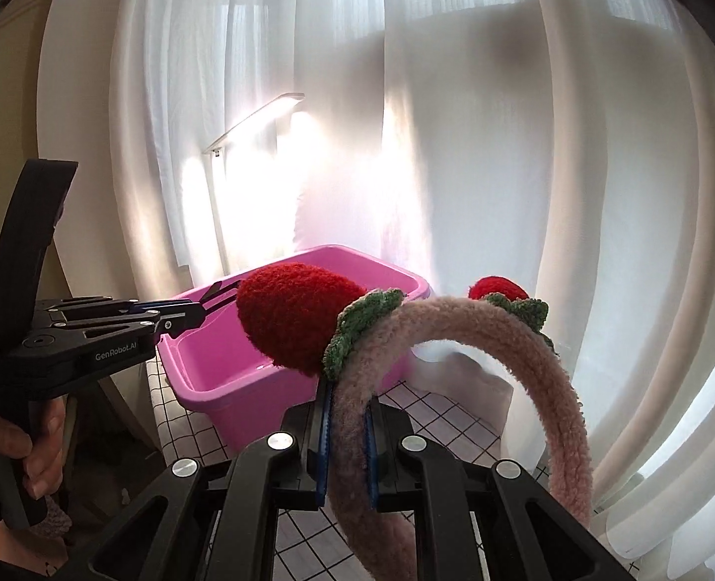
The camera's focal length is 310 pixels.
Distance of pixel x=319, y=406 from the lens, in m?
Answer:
0.092 m
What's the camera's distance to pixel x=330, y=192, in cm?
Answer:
52.3 cm
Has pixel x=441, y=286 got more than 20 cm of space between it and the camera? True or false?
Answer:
true
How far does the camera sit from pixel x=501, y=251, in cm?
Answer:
35.7 cm
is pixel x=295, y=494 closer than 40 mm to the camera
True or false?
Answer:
false
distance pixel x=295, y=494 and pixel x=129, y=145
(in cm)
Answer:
72.0 cm
